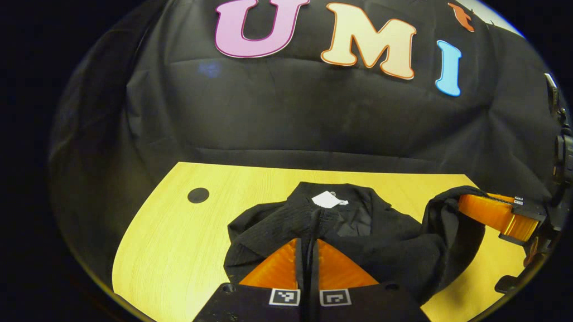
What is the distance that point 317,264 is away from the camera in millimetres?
92

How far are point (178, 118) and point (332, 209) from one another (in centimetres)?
58.3

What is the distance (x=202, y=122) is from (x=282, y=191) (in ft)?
1.259

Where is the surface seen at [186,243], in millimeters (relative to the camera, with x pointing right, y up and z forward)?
(-172, -150, 228)

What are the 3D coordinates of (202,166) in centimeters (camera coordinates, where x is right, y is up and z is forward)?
(-22.2, -1.6, 43.1)

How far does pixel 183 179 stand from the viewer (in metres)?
0.376

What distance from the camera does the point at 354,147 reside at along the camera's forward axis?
1.892ft

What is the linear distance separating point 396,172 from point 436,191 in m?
0.265

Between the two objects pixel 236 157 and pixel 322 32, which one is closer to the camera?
pixel 322 32

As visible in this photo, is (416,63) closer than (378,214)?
No

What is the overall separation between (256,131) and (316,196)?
31.3 cm

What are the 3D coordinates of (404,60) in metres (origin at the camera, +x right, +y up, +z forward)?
(0.381, 0.397, 0.403)

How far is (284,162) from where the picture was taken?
1.976 ft

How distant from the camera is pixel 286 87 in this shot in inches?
18.97

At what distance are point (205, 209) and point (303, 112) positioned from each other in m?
0.404

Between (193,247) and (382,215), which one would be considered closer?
(193,247)

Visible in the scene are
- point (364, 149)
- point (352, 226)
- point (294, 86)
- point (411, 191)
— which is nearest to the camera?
point (352, 226)

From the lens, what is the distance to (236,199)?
0.336 metres

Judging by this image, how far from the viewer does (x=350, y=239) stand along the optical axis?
23.8cm

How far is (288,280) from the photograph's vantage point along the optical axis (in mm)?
78

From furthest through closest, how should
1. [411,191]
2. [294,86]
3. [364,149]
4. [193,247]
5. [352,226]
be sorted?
[364,149]
[294,86]
[411,191]
[352,226]
[193,247]

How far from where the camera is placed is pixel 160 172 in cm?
61.2

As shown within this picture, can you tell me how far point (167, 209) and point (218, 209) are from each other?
11.7 cm
